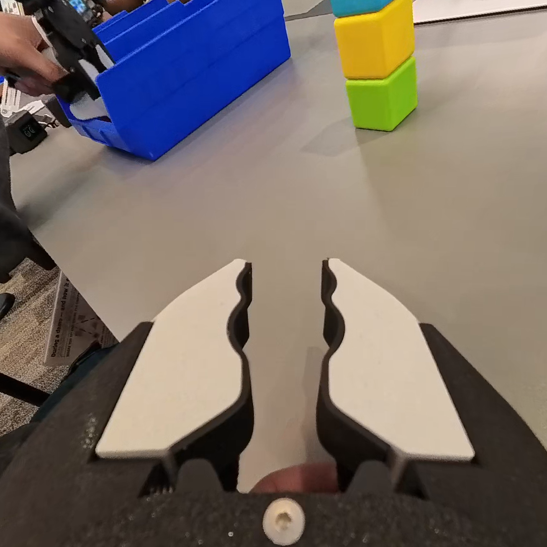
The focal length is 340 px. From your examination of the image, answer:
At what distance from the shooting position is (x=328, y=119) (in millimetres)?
344

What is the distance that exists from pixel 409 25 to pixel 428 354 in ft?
0.887

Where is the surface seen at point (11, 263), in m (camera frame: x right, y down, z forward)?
(-0.328, -0.012, 0.441)

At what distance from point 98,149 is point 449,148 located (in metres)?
0.525

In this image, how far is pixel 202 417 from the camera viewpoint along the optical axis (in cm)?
6.8

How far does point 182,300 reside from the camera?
0.336 ft

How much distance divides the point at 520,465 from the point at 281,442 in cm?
11.3

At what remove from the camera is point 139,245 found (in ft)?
1.039

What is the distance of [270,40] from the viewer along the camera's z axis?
1.566 ft

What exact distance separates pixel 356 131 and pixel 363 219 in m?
0.123

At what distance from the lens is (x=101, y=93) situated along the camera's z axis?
1.194ft

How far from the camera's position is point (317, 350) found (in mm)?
177

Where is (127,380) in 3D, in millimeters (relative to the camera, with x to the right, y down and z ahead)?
(-33, 24, 76)

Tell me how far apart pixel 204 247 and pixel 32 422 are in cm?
30.4

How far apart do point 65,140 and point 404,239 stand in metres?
0.728

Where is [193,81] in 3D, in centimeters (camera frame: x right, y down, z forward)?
(-9.5, -23.1, 42.4)

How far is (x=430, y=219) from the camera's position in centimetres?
20.8

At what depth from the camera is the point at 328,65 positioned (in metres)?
0.440
